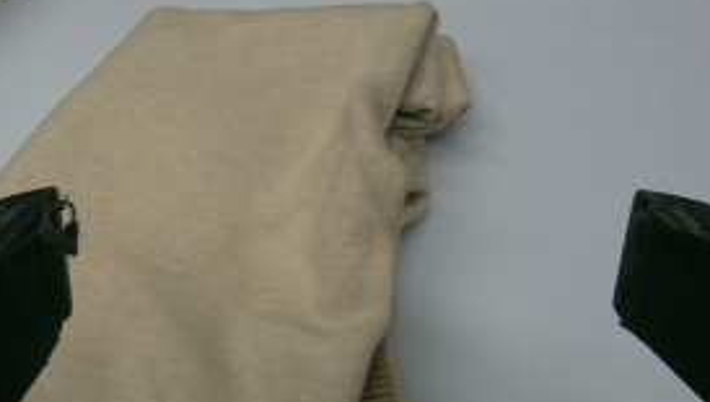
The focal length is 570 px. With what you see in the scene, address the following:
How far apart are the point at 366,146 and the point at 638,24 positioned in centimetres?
25.3

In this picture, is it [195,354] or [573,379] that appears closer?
[195,354]

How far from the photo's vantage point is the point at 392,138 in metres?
0.288

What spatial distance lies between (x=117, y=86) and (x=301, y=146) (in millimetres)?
112

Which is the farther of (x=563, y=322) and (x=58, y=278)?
(x=563, y=322)

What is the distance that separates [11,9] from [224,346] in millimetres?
396

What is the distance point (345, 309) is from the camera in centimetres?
21.9

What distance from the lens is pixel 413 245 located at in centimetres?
28.7

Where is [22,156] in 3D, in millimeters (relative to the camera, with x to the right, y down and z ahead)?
(-162, -21, 256)

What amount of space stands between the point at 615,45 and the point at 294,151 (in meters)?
0.230

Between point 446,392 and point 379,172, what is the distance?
0.096m

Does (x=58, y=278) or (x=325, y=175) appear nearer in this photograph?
(x=58, y=278)

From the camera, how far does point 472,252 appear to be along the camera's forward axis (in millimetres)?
282

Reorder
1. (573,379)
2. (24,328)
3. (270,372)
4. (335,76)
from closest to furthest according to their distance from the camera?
1. (24,328)
2. (270,372)
3. (573,379)
4. (335,76)

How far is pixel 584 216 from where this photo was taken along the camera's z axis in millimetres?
292

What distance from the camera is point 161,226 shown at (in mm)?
241

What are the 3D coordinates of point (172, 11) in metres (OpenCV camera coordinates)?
(-0.117, -0.122, 0.345)

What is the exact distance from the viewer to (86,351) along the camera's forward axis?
20.5 centimetres

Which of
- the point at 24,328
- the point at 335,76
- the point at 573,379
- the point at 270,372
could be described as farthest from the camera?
the point at 335,76

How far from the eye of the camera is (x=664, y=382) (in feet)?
0.793

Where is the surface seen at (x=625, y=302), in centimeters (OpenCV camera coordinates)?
(4.1, 1.5, 9.3)

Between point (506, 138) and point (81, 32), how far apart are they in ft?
1.068

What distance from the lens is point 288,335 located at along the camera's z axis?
0.704 ft
